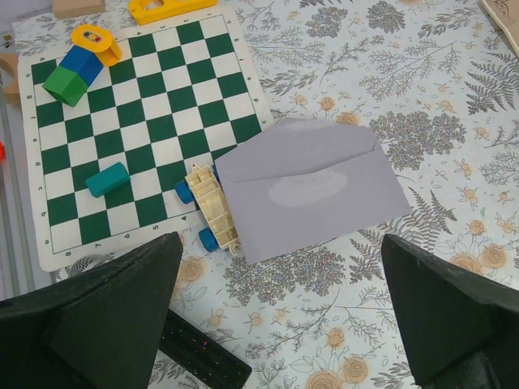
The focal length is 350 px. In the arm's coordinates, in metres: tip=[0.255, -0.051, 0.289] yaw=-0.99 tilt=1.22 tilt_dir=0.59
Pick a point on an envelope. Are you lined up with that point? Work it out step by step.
Envelope: pixel (310, 185)
Going straight down, the gripper lands at: (286, 293)
Gap right in the image ≈ 0.029 m
Gap up in the image ≈ 0.120 m
Image right, in the arm's axes = (cos(yaw), sin(yaw)) = (cos(-0.99), sin(-0.99)) = (0.549, -0.836)
Image up, in the arm's axes = (-sin(yaw), cos(yaw)) = (0.836, 0.549)
Move = gap right × image right + gap up × image up = 0.029 × (0.549, -0.836) + 0.120 × (0.836, 0.549) = (0.116, 0.042) m
Target = tip + move = (0.255, -0.051) + (0.116, 0.042) = (0.371, -0.009) m
Distance to move = √(0.116² + 0.042²) = 0.123 m
Lined up (within 0.02 m)? 0.123 ≥ 0.02, so no
